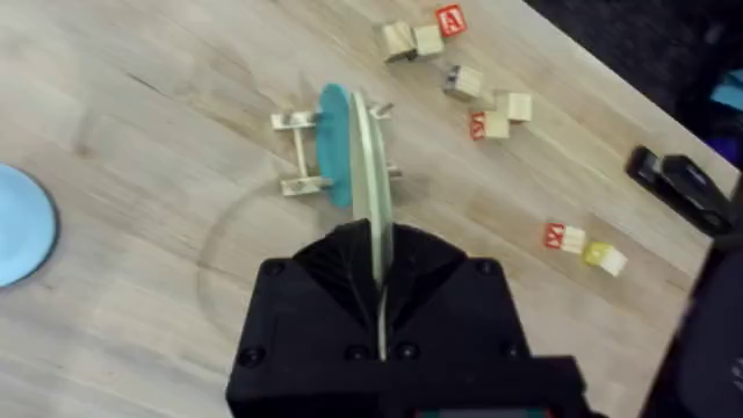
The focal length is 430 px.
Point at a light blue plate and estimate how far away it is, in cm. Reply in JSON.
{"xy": [17, 226], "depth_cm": 38.1}
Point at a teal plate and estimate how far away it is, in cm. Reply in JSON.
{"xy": [334, 146], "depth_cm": 40.1}
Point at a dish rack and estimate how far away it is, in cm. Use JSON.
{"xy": [301, 151], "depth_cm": 44.3}
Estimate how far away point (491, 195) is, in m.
0.52
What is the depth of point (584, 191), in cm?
55.6
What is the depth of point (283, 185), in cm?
43.4
